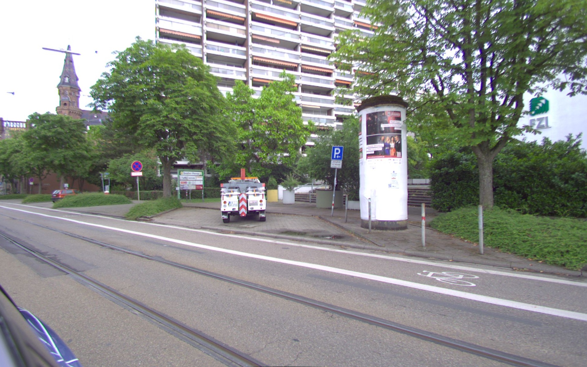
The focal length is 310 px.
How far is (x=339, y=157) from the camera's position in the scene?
13.3 metres

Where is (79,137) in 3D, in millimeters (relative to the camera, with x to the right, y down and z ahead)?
(-27557, -5747, 40024)

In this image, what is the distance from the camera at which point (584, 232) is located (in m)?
5.96

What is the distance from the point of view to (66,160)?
116ft

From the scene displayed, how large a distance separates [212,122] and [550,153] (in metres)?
17.3

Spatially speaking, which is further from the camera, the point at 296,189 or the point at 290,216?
the point at 296,189

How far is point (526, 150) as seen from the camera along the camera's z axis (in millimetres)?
13811

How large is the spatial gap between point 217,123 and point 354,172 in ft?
33.4

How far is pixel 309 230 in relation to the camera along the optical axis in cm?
1066

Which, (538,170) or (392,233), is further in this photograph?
(538,170)

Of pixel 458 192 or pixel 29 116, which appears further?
pixel 29 116

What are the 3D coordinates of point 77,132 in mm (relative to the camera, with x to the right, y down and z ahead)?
(-26788, -6182, 38686)

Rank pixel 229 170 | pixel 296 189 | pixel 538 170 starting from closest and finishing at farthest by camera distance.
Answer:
pixel 538 170 < pixel 296 189 < pixel 229 170

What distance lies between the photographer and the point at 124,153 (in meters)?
40.7

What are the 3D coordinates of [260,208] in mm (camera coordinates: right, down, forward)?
(-1132, 1005, 12369)

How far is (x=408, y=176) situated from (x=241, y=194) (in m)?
6.32

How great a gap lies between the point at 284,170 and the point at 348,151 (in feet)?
61.8

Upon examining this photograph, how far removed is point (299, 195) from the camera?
27.6 meters

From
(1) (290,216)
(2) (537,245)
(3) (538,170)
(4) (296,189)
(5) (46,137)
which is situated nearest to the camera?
(2) (537,245)

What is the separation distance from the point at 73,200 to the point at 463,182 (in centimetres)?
2888

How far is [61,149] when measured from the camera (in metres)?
36.9

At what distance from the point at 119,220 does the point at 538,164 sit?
18.2 metres

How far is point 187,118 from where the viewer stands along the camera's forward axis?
18.1 m
